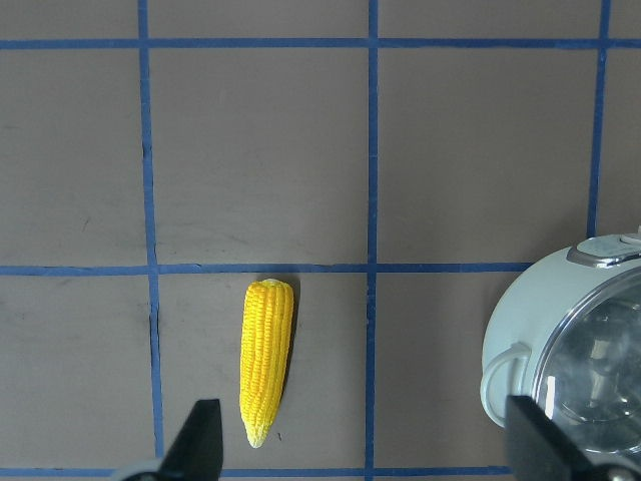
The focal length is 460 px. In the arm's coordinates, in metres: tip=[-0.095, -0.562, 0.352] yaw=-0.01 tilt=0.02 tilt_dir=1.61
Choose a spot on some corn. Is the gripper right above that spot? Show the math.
Corn: at (267, 359)
Spot straight below the gripper: (335, 265)
Error right in the picture ≈ -0.070 m
Error up in the picture ≈ -0.091 m
Picture right, in the arm's axes = (cos(yaw), sin(yaw)) = (cos(-0.01), sin(-0.01)) = (1.000, -0.010)
Picture up, in the arm's axes = (-sin(yaw), cos(yaw)) = (0.010, 1.000)
Move = error right · picture right + error up · picture up = -0.070 · (1.000, -0.010) + (-0.091) · (0.010, 1.000) = (-0.071, -0.090) m
Goal = tip + move = (-0.095, -0.562) + (-0.071, -0.090) = (-0.166, -0.652) m
Distance to move = √((-0.071)² + (-0.090)²) = 0.115 m
Lined up (within 0.02 m)? 0.115 ≥ 0.02, so no
